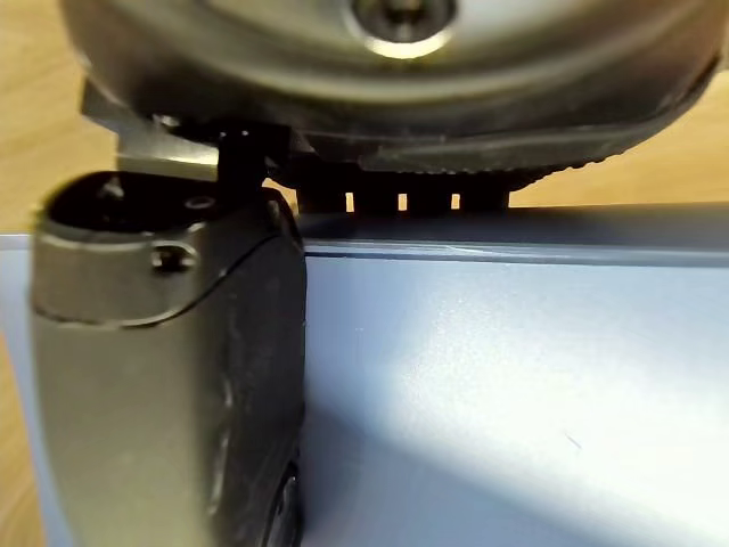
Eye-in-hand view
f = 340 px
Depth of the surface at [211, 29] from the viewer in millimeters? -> 45 millimetres from the camera.
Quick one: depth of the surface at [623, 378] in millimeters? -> Around 66 millimetres.
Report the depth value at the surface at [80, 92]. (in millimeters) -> Roughly 294 millimetres.
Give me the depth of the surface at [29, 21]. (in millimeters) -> Its depth is about 271 millimetres.
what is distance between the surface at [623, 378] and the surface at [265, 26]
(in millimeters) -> It comes to 84 millimetres.
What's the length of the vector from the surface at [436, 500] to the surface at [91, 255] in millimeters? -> About 79 millimetres apart.
